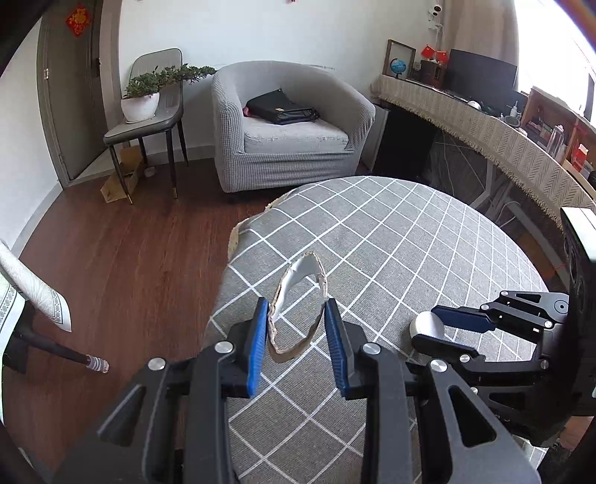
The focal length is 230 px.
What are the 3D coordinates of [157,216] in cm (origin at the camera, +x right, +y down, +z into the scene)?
(-69.2, -15.1, 99.1)

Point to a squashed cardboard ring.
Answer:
(298, 305)

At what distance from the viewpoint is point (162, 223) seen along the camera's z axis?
959mm

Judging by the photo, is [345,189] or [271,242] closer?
[271,242]

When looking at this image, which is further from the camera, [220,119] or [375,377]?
[220,119]

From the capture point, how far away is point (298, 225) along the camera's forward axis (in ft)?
0.754

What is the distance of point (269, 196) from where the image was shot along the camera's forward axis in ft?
3.793

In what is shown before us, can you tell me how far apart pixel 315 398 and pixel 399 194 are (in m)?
0.288

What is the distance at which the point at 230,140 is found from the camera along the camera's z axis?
0.788 m

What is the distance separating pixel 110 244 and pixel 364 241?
1.138 metres

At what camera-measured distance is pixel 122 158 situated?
117.1 centimetres

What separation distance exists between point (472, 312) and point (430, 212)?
0.191 m

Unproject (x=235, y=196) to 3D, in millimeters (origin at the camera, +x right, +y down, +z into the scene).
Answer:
(-311, -260, 1138)

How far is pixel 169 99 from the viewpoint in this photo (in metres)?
0.950

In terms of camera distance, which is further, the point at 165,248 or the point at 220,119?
the point at 165,248

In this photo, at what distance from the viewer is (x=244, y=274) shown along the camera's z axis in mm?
183

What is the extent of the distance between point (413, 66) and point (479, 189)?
99.8 centimetres

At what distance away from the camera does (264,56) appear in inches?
39.99
